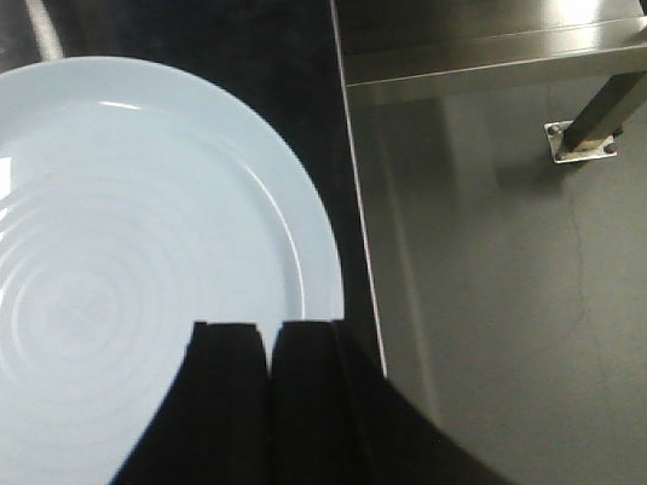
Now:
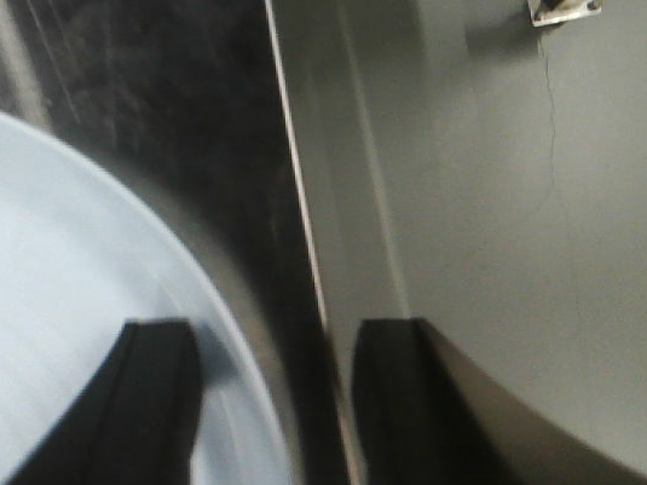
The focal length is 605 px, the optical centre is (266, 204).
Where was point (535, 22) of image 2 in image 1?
[557, 160]
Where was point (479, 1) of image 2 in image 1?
[506, 145]
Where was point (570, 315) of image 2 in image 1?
[607, 447]
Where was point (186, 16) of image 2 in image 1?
[288, 44]
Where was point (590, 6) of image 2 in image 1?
[607, 150]
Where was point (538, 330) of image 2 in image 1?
[576, 461]
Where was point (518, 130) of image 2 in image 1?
[547, 259]
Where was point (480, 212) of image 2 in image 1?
[513, 335]
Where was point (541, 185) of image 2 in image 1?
[571, 313]
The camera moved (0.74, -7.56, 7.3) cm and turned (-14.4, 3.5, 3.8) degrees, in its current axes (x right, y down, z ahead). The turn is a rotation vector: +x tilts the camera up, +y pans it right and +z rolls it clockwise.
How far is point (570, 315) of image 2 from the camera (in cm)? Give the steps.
Match in image 1: (607, 447)
Lens distortion: small
With the camera's turn undone = (607, 447) rotated by (14.4, -3.5, -3.8) degrees = (551, 259)
Shift in y = 259 - 315 = -56 px
Pixels from centre = 259 - 204 = 55 px
Depth = (focal length · move down - pixels from centre · move ahead) / shift = (605 · (-7.56) - 55 · 7.3) / (-56) = (-4573.8 - 401.5) / (-56) = -4975.3 / (-56) = 88.8 cm
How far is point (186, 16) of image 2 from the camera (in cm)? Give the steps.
Match in image 1: (288, 44)
Lens distortion: small
With the camera's turn undone = (288, 44) rotated by (14.4, -3.5, -3.8) degrees = (234, -134)
Shift in y = -134 - 16 = -150 px
Pixels from centre = -134 - 204 = -338 px
Depth = (focal length · move down - pixels from centre · move ahead) / shift = (605 · (-7.56) - (-338) · 7.3) / (-150) = (-4573.8 - (-2467.4)) / (-150) = -2106.4 / (-150) = 14.0 cm
